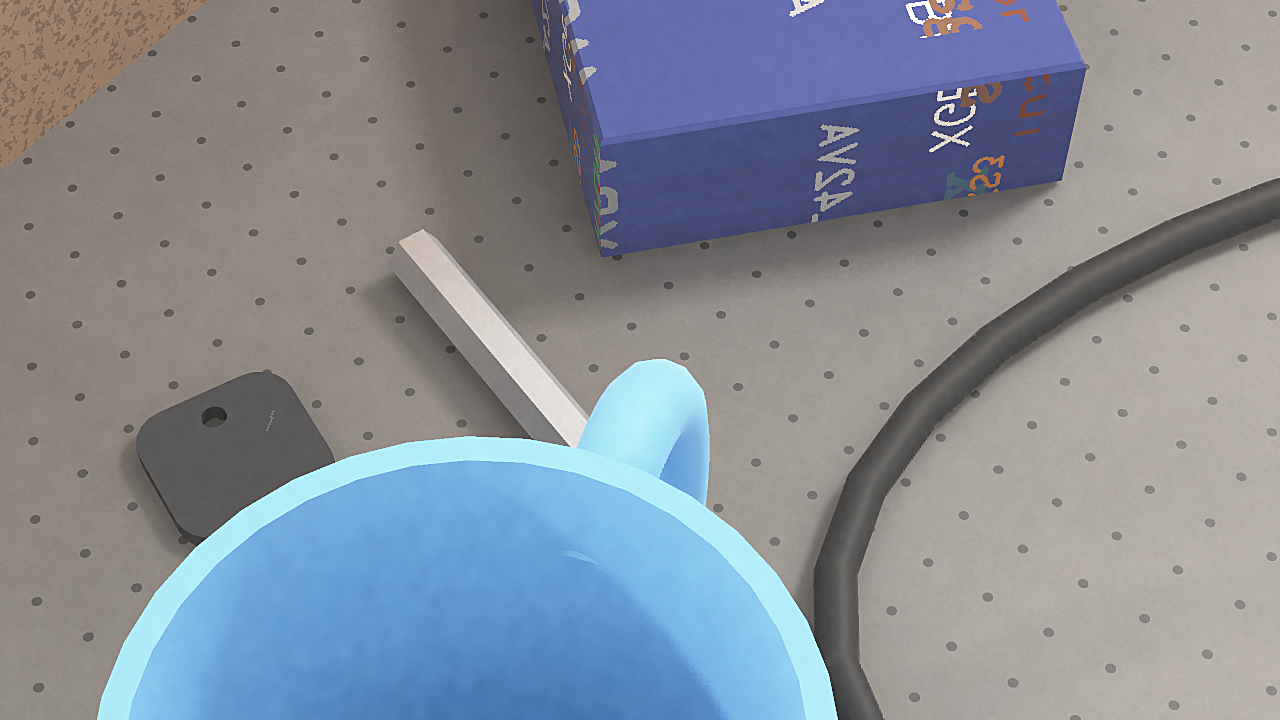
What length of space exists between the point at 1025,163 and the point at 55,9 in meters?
0.161

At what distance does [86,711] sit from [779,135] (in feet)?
0.447

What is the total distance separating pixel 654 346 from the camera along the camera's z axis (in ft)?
1.262

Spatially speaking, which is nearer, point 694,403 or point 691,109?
point 694,403

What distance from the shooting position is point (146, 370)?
15.01 inches

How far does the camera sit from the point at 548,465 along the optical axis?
25.0 cm

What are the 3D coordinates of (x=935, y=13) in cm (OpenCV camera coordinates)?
(4.7, -5.6, 38.9)

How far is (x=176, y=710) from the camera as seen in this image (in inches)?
9.75

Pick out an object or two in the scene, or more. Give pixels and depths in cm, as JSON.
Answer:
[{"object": "key", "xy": [229, 452], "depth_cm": 36.8}]

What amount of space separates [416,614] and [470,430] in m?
0.104

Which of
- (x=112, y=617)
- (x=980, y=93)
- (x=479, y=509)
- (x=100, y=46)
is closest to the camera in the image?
(x=479, y=509)

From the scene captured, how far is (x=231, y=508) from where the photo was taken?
0.362 m

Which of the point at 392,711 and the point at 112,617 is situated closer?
the point at 392,711

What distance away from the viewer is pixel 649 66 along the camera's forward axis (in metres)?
0.382

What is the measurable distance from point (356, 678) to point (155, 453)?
10.1 centimetres

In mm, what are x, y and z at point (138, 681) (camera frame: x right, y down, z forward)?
(-48, 31, 234)

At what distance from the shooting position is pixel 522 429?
0.375 metres

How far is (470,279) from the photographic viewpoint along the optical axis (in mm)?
386
